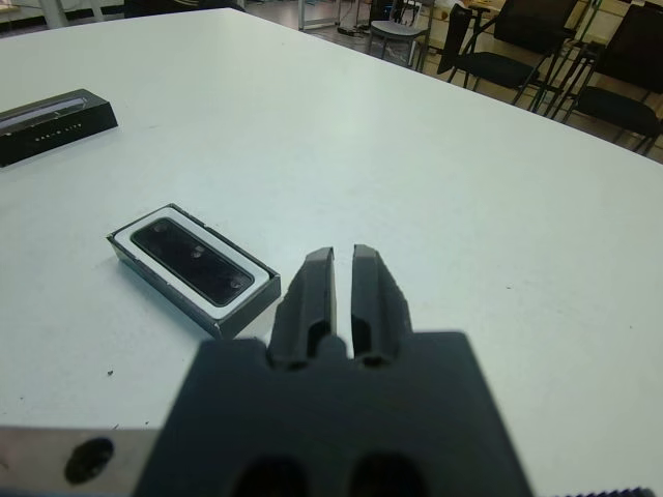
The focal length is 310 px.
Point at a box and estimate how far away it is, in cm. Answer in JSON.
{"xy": [167, 295], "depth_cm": 19.2}
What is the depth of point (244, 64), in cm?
52.1
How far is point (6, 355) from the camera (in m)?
0.160
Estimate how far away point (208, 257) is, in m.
0.198
